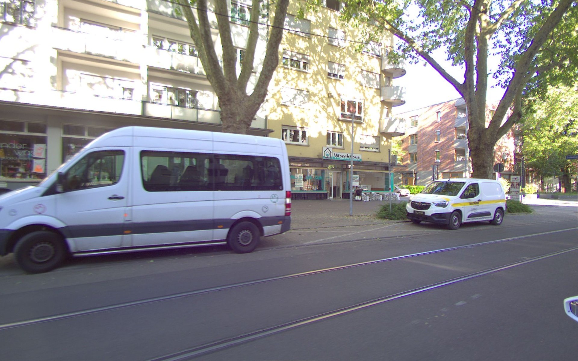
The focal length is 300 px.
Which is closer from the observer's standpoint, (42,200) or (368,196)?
(42,200)

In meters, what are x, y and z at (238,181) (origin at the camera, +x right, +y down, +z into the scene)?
(-1.17, -0.03, 6.57)

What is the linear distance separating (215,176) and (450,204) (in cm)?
839

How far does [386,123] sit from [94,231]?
81.2 ft

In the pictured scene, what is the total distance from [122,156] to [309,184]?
18374 millimetres

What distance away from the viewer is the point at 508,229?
33.0 feet

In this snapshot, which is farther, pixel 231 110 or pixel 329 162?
pixel 329 162

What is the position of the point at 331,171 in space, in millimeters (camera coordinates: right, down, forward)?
(3397, -867, 24832)

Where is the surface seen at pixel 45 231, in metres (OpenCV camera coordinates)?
(-4.19, 0.80, 5.04)

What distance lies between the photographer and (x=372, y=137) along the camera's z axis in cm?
2653

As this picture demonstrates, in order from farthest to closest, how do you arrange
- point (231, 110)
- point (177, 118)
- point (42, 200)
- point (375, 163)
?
point (375, 163)
point (177, 118)
point (231, 110)
point (42, 200)

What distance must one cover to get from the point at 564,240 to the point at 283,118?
17266 millimetres

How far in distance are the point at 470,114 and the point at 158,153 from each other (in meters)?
15.5

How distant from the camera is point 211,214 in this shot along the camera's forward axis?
6311mm

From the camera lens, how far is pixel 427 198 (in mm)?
10667

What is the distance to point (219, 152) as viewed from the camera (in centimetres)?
640

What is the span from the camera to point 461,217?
35.6 ft

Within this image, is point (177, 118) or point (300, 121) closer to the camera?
point (177, 118)

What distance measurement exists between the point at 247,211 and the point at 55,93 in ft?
50.0

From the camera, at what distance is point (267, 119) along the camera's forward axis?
845 inches

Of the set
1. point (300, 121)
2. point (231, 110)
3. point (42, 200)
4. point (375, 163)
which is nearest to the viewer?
point (42, 200)

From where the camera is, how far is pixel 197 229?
6.16m

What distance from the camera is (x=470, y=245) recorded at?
285 inches
